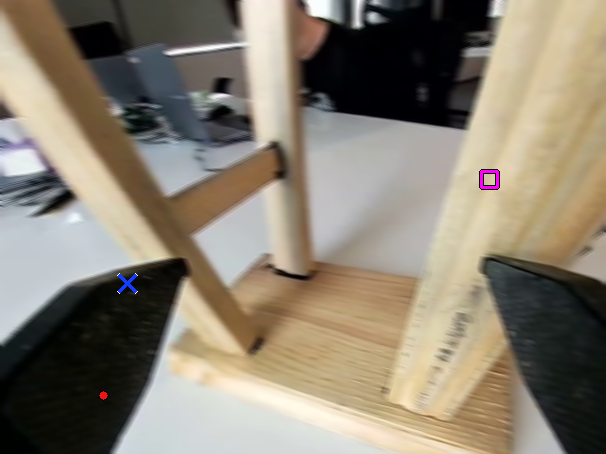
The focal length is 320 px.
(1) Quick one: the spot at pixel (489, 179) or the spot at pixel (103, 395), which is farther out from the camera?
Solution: the spot at pixel (489, 179)
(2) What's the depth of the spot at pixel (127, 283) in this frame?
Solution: 7.4 cm
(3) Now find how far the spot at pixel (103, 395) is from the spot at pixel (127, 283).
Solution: 2.3 cm
